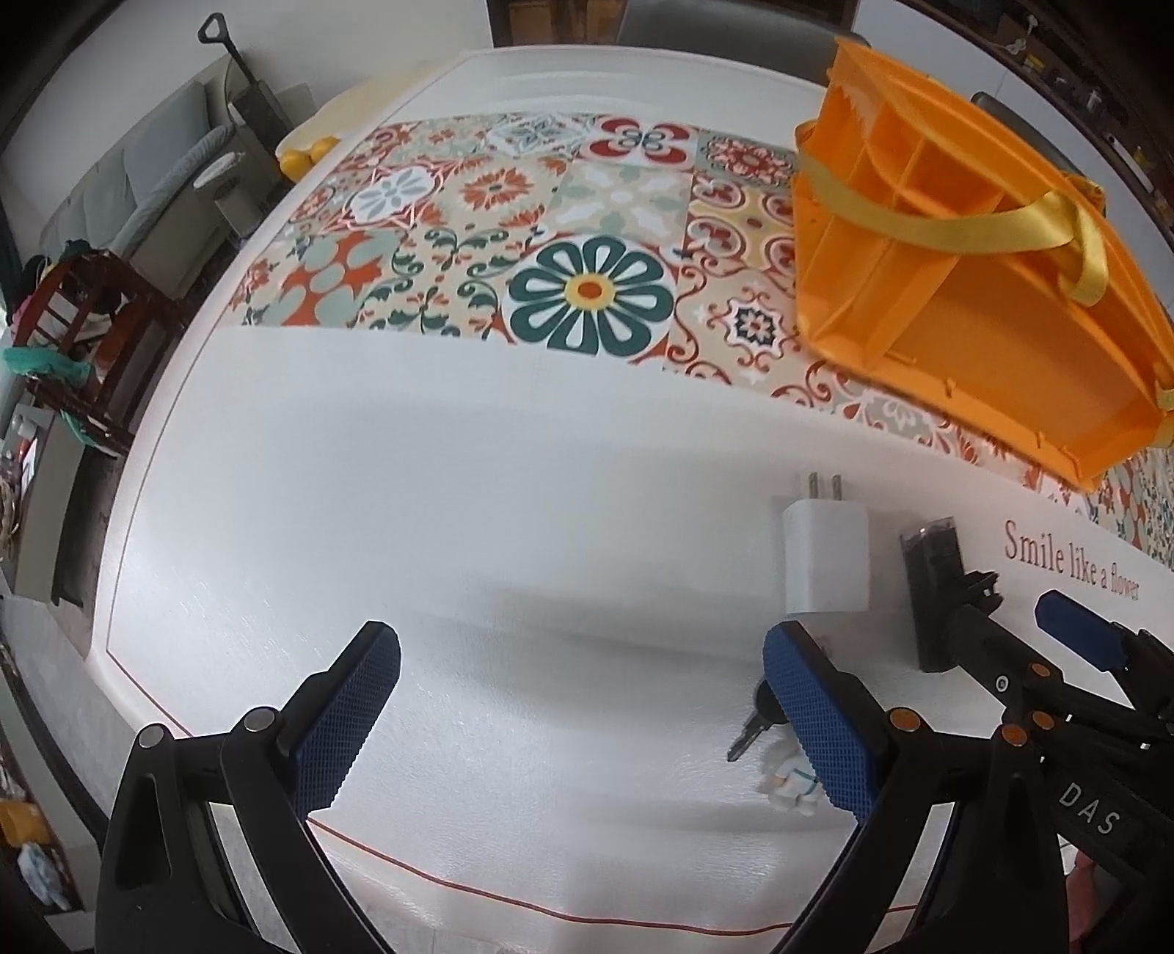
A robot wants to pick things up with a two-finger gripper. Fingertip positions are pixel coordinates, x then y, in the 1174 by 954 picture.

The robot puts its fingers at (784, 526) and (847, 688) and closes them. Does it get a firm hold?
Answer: No

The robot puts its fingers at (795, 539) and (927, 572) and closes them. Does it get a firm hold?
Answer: No

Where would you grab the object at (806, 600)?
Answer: [[750, 574], [881, 552]]

